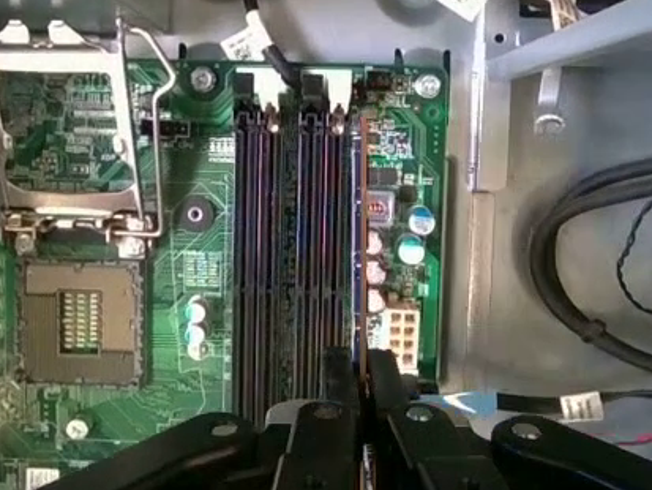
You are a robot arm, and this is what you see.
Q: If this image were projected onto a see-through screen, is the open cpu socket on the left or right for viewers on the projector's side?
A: left
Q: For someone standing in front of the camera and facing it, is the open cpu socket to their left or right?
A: right
